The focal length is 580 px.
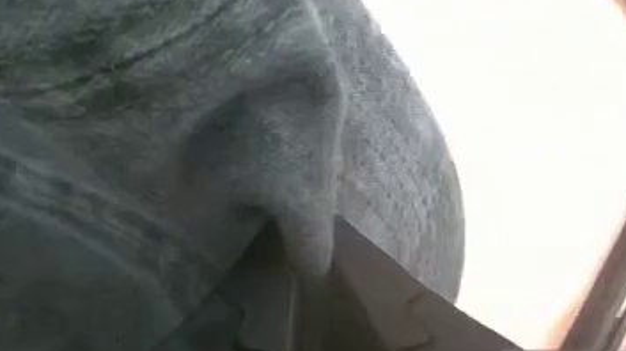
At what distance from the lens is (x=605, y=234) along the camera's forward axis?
42.4 cm

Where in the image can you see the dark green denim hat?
(41,87)

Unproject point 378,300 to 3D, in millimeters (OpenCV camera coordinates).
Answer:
(8, 16, 74)

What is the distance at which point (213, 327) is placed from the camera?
2.54 inches

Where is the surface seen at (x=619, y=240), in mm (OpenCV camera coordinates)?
(213, 44, 430)

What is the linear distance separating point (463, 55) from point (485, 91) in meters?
0.027

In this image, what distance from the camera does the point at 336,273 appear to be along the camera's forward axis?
0.279 feet

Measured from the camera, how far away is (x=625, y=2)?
1.488 ft

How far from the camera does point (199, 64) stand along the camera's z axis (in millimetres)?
96

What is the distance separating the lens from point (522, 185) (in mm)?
395

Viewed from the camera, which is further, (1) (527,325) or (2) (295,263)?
(1) (527,325)

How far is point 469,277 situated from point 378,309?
1.033 ft

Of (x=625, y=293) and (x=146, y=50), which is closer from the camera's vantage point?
(x=146, y=50)

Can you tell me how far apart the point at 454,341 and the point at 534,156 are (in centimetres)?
36.2

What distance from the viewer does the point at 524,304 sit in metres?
0.388

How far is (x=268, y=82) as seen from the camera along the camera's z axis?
98mm

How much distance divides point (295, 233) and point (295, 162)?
0.46 inches

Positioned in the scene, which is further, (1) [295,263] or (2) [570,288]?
(2) [570,288]
